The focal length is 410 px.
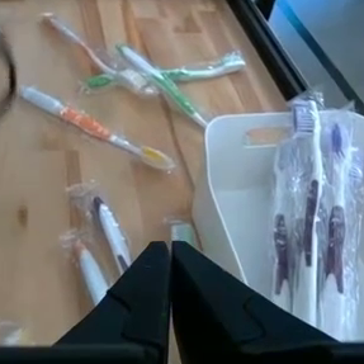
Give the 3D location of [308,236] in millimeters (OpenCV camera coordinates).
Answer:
(76, 33, 259)

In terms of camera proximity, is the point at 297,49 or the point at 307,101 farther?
the point at 297,49

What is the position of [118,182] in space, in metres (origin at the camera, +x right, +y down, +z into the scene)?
(-0.054, 0.000, 0.343)

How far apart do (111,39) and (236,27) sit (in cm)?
17.2

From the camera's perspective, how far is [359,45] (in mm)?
2370

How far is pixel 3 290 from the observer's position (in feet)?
0.86

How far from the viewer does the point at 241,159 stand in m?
0.33

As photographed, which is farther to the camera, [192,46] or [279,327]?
[192,46]

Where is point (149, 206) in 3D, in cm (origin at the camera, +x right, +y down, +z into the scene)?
(-2.7, 2.0, 33.3)

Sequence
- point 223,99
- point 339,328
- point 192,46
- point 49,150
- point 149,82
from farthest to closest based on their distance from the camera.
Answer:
point 192,46
point 223,99
point 149,82
point 49,150
point 339,328

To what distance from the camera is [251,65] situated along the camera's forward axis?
498 mm

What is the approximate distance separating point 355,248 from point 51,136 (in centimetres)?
25.8

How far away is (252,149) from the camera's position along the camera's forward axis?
1.077 feet

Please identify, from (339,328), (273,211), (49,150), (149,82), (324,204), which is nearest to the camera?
(339,328)

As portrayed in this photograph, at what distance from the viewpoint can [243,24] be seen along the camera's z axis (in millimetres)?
549

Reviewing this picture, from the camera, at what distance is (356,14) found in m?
2.62

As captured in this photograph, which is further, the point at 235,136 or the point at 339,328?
the point at 235,136

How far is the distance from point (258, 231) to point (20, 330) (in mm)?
190

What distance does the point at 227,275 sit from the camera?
8.4 cm

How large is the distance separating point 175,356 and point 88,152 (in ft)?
0.61

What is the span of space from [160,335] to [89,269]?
230 mm

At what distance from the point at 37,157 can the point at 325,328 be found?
25.2 cm

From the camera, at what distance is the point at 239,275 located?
0.25 metres
